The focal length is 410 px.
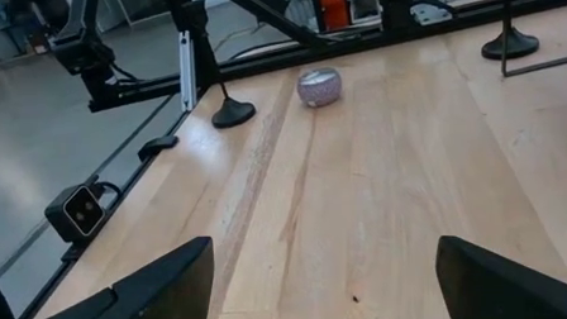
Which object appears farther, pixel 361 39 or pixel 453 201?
pixel 361 39

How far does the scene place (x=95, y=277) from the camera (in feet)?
1.247

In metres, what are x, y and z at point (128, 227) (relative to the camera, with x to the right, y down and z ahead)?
(-0.169, 0.074, 0.442)

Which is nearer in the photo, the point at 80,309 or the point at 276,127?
the point at 80,309

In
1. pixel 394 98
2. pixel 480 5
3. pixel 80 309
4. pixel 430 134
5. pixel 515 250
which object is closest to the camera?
pixel 80 309

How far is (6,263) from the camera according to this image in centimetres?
209.2

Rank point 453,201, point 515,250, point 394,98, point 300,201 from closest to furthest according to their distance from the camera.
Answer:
point 515,250
point 453,201
point 300,201
point 394,98

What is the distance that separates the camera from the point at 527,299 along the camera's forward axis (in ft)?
0.230

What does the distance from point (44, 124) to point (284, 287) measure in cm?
427.5

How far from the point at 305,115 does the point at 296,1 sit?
99.62 inches

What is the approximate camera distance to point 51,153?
10.586ft

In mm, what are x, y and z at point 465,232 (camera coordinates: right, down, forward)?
(135, 54, 301)

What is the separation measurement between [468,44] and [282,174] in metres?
0.372

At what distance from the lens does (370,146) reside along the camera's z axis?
1.459 feet

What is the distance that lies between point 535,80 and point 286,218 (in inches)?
13.05

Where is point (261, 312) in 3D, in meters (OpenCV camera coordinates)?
(-0.016, 0.110, 0.289)

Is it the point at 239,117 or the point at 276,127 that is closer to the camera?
the point at 276,127

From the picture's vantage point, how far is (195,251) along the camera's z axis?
93 mm

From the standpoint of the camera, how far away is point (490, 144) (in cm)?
38.5

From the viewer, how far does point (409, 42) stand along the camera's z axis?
69.9cm

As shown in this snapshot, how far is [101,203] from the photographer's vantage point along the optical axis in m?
0.491

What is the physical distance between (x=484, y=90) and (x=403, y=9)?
0.887 ft

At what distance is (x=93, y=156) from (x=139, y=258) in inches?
113.46
